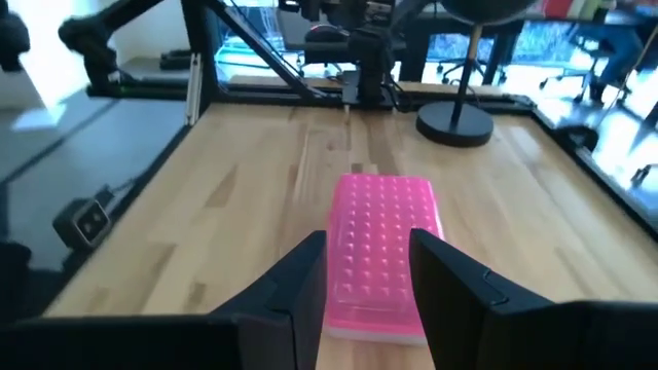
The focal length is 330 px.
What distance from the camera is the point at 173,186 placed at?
500 millimetres

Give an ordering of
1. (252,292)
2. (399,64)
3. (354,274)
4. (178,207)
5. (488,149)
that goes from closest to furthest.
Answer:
(252,292) → (354,274) → (178,207) → (488,149) → (399,64)

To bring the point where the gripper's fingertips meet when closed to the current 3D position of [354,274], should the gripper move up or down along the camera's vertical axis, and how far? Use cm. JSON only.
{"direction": "down", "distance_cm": 6.4}

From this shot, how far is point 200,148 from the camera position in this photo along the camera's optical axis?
0.586 m

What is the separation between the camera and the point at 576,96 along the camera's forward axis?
122.69 inches

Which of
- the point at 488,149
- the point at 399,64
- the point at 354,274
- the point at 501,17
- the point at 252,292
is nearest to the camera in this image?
the point at 252,292

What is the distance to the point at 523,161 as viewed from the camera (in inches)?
23.68

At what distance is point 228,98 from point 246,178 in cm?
28.1

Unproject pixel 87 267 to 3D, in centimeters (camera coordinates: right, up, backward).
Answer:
(-28.2, -9.3, -38.1)

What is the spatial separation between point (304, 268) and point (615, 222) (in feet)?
1.902

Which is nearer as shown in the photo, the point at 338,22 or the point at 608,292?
the point at 608,292

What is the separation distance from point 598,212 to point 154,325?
623mm

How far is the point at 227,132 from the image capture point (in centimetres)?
63.8

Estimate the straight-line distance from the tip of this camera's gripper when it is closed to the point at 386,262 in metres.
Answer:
0.225

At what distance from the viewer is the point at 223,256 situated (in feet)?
1.317

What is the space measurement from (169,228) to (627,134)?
3243 mm

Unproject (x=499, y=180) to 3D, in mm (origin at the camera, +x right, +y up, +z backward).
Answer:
(276, 11, -552)

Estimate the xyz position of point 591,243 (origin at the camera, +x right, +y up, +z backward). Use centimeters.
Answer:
(34.8, -7.6, -44.4)

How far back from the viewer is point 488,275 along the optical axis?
0.071m

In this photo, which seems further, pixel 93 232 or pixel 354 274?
pixel 93 232

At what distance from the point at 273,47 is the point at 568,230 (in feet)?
2.078

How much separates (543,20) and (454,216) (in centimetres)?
223.4

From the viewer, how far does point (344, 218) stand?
1.220 feet

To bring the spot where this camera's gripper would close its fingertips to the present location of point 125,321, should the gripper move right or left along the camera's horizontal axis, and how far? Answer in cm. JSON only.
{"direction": "left", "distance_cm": 3.3}

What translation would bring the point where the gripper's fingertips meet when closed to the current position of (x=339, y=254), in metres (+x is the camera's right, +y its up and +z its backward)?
(-0.003, -0.049, -0.222)

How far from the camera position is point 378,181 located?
1.396 ft

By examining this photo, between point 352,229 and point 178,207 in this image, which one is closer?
point 352,229
